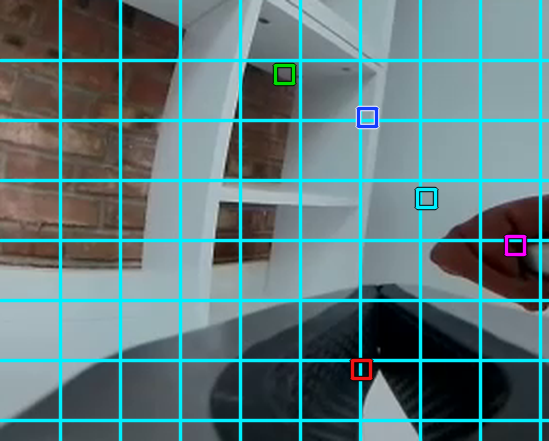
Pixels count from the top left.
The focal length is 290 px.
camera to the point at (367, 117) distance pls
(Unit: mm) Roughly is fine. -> 475 millimeters
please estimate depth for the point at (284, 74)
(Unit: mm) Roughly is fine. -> 577 millimeters
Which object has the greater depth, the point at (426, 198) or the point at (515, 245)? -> The point at (426, 198)
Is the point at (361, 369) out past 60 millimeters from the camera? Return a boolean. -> True
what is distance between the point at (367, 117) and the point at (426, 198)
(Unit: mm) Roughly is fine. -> 379 millimeters
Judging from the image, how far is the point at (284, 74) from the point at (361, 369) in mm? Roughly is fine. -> 594 millimeters
